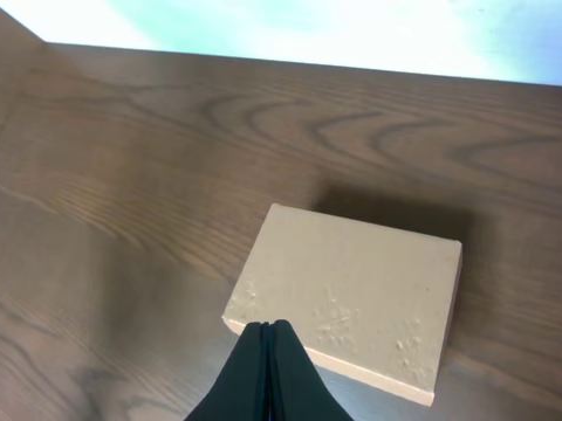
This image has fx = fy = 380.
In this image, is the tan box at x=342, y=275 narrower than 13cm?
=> no
